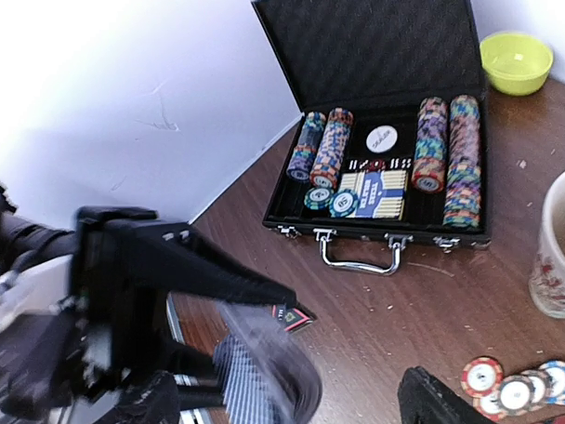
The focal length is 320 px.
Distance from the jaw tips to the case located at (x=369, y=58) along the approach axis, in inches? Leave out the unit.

15.3

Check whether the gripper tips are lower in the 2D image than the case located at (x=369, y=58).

yes

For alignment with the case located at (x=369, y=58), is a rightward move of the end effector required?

yes

